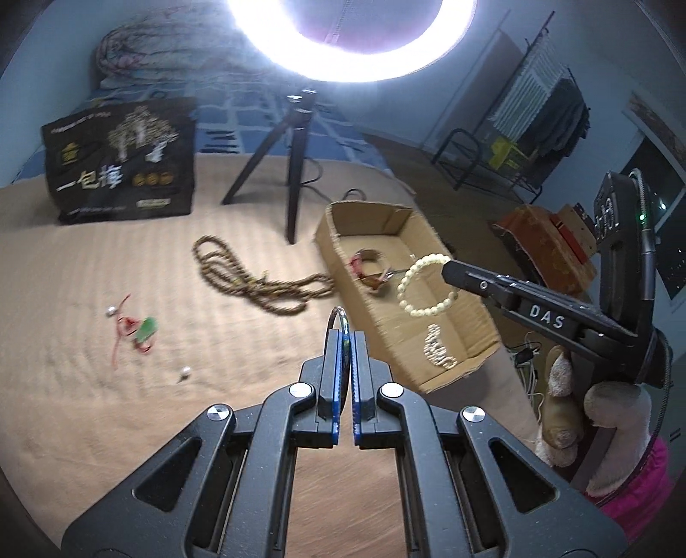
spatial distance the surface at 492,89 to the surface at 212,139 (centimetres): 227.8
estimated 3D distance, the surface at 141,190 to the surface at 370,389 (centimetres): 35.4
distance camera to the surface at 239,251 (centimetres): 31.9
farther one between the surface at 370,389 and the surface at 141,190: surface at 141,190
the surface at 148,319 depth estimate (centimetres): 21.6
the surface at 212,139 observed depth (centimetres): 47.2
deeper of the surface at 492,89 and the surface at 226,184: surface at 492,89
